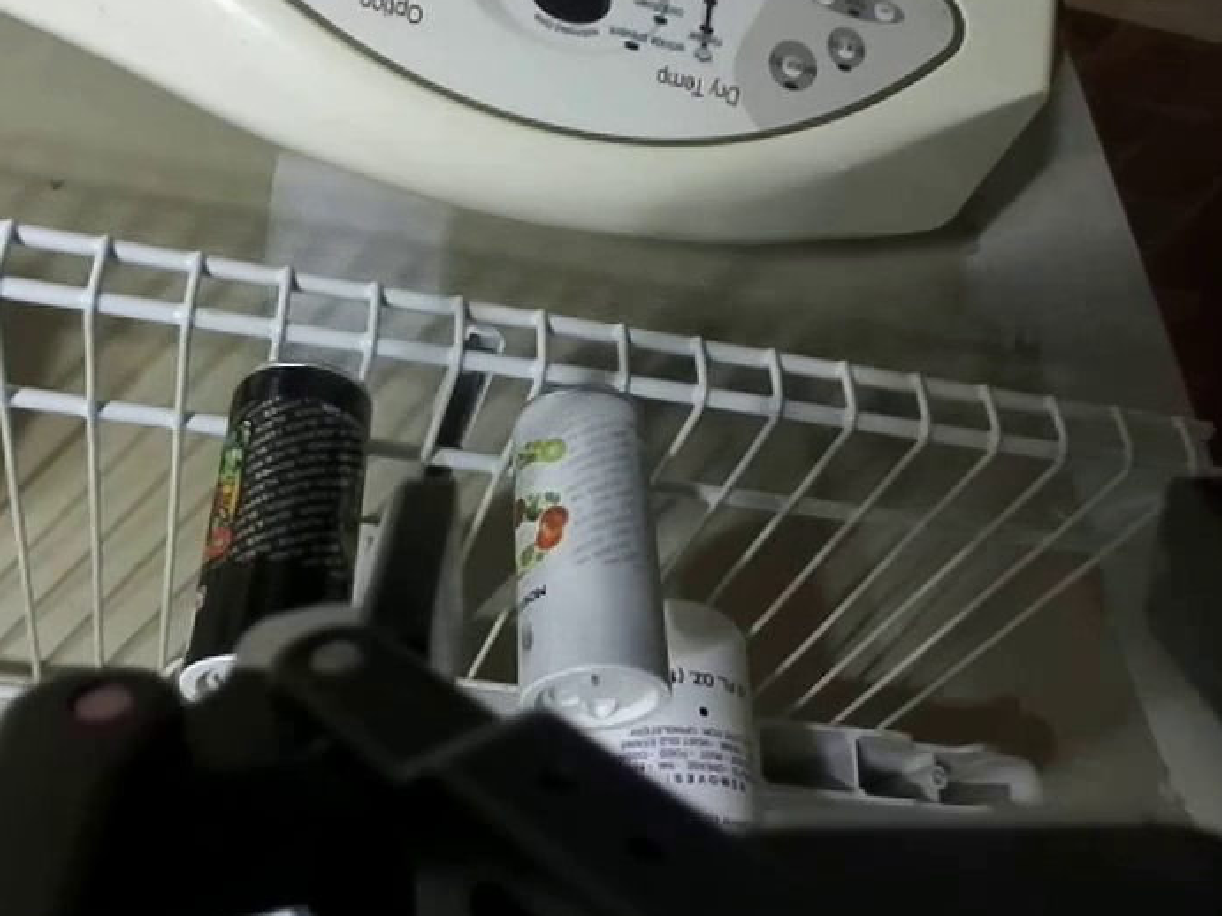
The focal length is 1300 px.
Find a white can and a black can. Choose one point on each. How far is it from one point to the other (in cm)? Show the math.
White can: at (589, 607), depth ~ 33.7 cm
Black can: at (290, 465), depth ~ 34.3 cm
Difference in the image plane ~ 8.7 cm
Depth difference = 34.3 - 33.7 = 0.6 cm
Total distance = sqrt(difference in the image plane**2 + depth difference**2) = sqrt(8.7**2 + 0.6**2) = 8.7 cm
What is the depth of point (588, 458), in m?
0.363
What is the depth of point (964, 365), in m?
0.887
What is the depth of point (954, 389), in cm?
42.1
